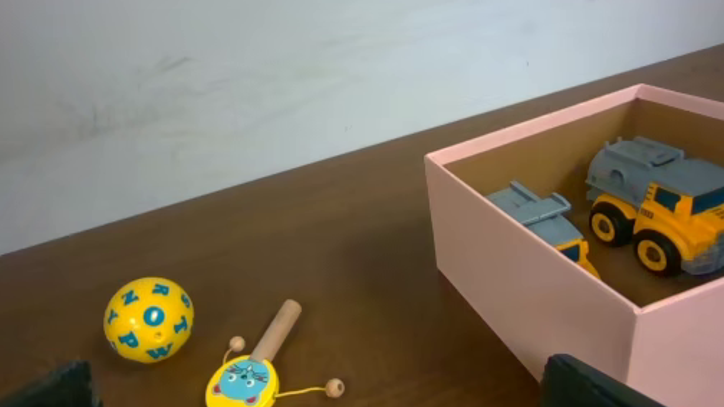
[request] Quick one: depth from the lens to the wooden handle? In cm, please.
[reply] Around 34.2 cm.
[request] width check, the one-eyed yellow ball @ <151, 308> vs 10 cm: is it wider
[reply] No.
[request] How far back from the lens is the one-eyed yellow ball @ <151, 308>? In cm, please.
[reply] Around 33.1 cm.
